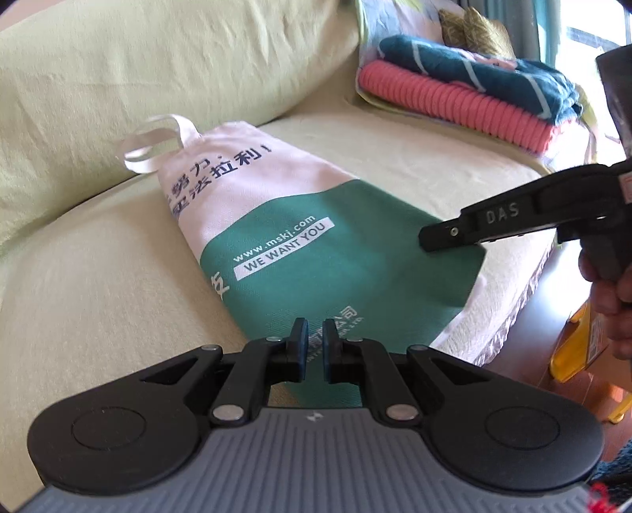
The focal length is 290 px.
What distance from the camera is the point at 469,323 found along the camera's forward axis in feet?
0.676

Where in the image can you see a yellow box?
[580, 339]

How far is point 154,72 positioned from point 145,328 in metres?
0.488

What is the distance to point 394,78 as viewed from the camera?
0.622 m

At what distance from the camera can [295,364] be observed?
0.095 m

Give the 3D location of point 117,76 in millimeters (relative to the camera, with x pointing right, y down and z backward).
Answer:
(-362, -329, -364)

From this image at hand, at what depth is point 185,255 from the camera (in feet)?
0.863

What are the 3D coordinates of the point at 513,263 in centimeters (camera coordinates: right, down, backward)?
(19.7, 0.5, -25.0)

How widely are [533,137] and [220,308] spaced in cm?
62.0

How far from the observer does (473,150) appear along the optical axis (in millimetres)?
446

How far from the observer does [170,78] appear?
0.437m

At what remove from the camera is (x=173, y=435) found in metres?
0.049

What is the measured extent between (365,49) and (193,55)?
44.9 centimetres

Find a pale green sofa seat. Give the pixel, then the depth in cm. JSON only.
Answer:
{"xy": [98, 284], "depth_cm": 23.6}

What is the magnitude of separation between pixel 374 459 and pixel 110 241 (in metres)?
0.364

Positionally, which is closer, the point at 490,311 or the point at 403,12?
the point at 490,311

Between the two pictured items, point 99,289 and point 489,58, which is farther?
point 489,58

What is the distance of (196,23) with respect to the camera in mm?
412

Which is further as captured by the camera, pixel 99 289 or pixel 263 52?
pixel 263 52
